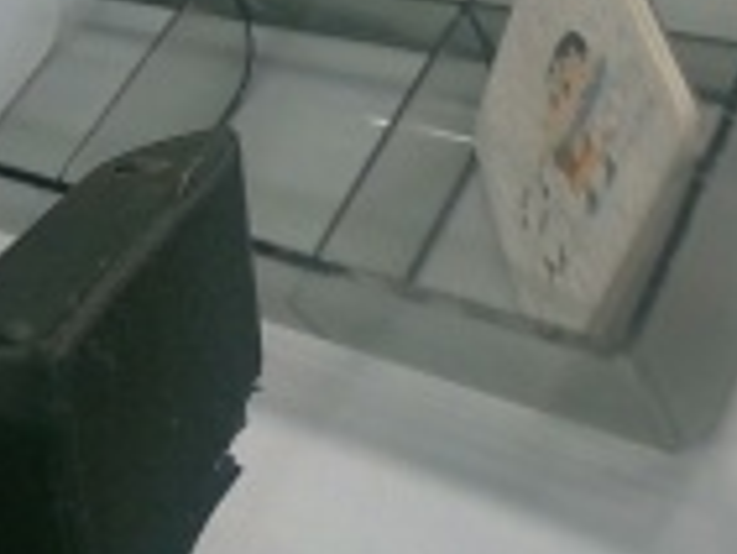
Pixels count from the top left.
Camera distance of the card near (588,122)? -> 15.1 cm
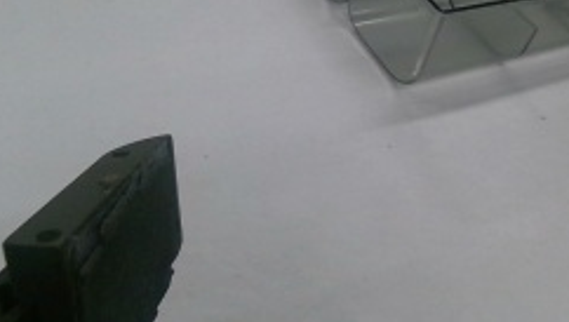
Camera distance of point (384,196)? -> 18.1 cm
